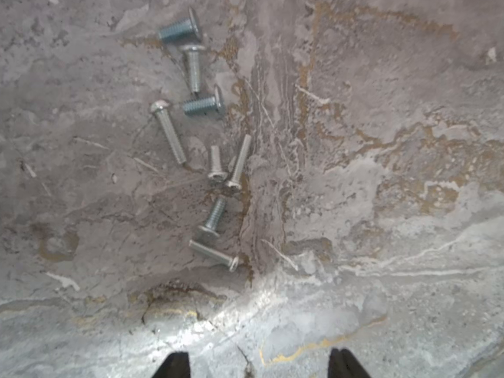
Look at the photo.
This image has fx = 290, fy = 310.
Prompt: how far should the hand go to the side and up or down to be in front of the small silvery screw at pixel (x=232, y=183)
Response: Left: 1.1 cm; up: 3.8 cm

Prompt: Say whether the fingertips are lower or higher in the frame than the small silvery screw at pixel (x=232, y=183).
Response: Lower

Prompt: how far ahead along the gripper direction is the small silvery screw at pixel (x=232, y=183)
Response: About 4.6 cm

